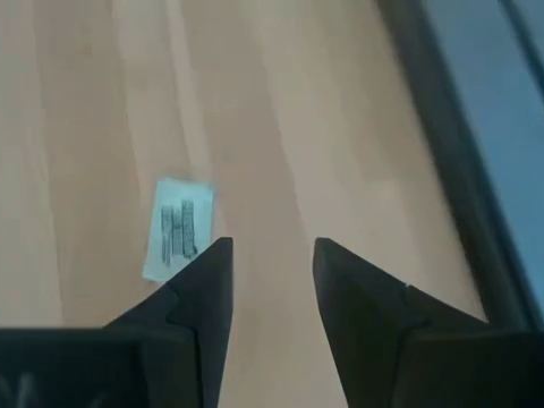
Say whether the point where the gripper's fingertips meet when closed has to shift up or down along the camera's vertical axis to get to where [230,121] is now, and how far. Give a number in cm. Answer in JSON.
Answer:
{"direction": "up", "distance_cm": 7.1}

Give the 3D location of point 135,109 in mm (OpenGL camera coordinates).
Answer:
(-84, 58, -219)

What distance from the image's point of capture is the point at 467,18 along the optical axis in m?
0.279

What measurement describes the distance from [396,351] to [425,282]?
0.599ft

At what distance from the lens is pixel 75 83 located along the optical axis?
21.5cm

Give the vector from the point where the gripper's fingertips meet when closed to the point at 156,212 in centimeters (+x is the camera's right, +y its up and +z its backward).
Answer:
(-6.6, 1.4, -9.6)

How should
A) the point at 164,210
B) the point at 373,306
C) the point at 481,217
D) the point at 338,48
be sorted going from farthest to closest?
the point at 338,48
the point at 481,217
the point at 164,210
the point at 373,306

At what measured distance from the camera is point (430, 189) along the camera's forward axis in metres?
0.248

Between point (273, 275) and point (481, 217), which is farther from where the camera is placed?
point (481, 217)

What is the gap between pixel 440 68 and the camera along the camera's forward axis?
257 millimetres

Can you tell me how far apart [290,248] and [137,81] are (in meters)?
0.141

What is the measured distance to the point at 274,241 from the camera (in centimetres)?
21.6

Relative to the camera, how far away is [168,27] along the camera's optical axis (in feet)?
0.784

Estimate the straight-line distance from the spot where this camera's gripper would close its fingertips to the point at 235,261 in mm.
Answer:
102

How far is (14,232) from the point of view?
186 mm

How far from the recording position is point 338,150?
0.241 meters

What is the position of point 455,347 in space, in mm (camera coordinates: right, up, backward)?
(24, -19, -50)

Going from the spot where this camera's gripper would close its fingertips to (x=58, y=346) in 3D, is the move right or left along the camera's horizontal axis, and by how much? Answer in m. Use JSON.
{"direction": "left", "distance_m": 0.021}

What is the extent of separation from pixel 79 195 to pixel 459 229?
23.2 cm

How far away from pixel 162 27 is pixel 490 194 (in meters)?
0.235

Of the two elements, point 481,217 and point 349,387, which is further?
point 481,217

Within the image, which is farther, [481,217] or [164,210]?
[481,217]

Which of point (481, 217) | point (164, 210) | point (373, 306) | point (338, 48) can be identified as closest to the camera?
point (373, 306)

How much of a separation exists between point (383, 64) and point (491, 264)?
0.150m

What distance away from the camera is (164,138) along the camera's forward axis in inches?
8.60

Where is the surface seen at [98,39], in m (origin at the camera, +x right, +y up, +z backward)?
(-0.112, 0.107, -0.226)

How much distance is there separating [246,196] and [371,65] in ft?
0.439
